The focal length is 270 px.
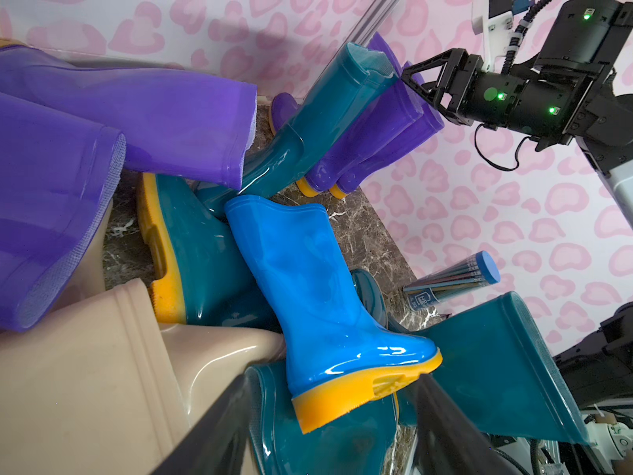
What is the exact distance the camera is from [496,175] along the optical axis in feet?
2.005

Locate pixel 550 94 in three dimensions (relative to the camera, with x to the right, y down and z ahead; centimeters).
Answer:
(27.0, -15.4, 28.9)

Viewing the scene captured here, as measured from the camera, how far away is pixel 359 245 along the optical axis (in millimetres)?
626

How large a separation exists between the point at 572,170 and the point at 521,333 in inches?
17.40

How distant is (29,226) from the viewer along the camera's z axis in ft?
0.665

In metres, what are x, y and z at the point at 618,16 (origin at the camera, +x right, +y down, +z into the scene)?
(0.304, -0.208, 0.248)

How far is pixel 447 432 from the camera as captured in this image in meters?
0.068

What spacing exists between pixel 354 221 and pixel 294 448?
47.3 cm

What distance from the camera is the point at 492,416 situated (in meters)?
0.328

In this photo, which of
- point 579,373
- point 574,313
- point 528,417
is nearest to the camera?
point 528,417

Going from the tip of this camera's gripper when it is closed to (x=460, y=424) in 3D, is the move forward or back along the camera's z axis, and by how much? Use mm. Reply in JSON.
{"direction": "back", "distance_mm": 28}

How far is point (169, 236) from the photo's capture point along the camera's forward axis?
0.972 ft

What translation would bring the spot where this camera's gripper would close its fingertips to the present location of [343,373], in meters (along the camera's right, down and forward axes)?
(0.021, 0.071, 0.158)

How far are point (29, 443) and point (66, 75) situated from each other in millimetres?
307

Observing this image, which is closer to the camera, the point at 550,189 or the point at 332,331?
the point at 332,331

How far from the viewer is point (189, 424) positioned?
0.651 ft

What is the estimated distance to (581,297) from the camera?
595 millimetres

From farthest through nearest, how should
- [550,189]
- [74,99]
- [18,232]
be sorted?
1. [550,189]
2. [74,99]
3. [18,232]

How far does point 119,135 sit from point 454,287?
0.616 m

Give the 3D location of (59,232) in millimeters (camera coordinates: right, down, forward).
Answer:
(-193, -4, 212)

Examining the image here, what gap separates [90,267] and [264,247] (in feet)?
0.536

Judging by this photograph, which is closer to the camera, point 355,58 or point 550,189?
point 355,58

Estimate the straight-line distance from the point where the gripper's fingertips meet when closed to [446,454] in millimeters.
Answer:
39

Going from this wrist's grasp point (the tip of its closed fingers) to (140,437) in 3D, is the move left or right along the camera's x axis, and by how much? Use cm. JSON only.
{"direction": "left", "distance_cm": 12.2}

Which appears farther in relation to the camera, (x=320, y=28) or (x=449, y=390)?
(x=320, y=28)

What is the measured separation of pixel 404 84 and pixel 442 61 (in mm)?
71

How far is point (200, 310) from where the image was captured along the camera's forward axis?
0.980 feet
